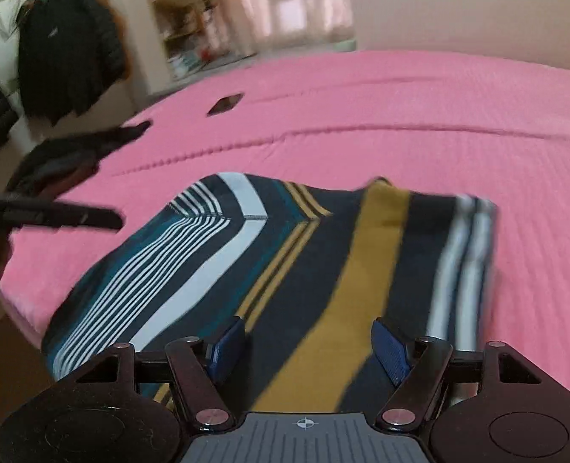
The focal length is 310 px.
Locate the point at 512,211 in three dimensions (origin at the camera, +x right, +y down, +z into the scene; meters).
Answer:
(0.214, -0.022, 0.242)

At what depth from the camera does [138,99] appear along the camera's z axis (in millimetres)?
1937

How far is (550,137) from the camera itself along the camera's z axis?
332 millimetres

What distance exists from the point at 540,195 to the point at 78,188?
33.62 inches

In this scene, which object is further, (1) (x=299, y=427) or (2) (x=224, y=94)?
(2) (x=224, y=94)

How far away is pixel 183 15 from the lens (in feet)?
6.794

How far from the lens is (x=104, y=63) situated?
1225 millimetres

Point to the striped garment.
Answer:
[289, 261]

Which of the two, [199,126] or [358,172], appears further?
[199,126]

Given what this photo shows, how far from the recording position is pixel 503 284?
18.9 cm

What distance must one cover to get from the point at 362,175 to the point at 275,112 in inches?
13.78

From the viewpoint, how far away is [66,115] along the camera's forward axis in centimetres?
126.7

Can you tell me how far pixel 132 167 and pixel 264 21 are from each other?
2177 mm

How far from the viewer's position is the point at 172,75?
84.73 inches

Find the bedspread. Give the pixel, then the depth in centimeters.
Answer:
(475, 167), 31.1 centimeters

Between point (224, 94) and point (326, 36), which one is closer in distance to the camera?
point (224, 94)

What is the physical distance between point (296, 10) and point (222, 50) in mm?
712

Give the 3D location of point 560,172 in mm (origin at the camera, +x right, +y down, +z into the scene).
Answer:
(328, -77, 267)

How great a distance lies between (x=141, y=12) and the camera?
5.751 ft
